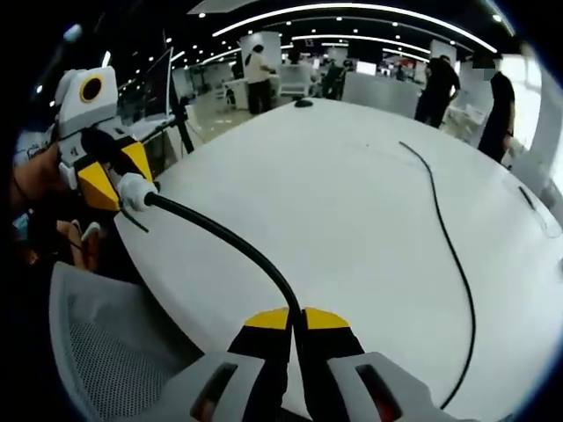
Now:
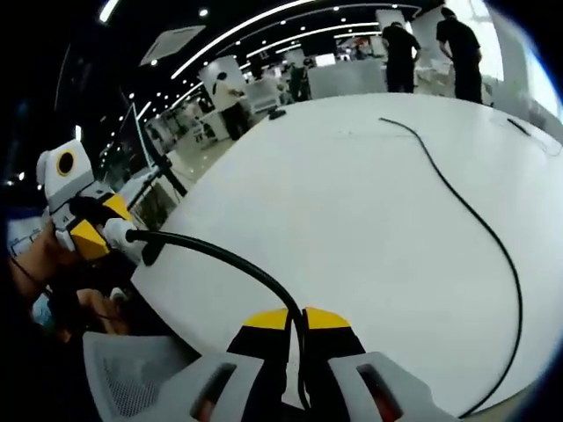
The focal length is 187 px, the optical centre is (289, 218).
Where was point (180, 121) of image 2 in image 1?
[206, 79]
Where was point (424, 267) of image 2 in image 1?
[398, 293]
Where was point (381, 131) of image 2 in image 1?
[397, 155]
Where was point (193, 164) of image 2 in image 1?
[205, 124]
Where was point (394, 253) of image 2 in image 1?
[375, 271]
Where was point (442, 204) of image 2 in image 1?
[432, 242]
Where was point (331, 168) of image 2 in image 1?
[340, 173]
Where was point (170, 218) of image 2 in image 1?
[169, 171]
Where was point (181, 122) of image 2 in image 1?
[206, 80]
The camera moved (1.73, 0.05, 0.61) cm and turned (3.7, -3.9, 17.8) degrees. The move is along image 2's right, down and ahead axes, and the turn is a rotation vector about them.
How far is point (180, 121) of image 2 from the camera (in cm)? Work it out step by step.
Same point in image 1: (206, 79)
Lens distortion: too large to triangulate
Estimated depth: about 444.4 cm
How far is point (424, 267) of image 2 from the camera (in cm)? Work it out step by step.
Same point in image 1: (398, 293)
Lens distortion: too large to triangulate
Estimated depth: about 18.3 cm
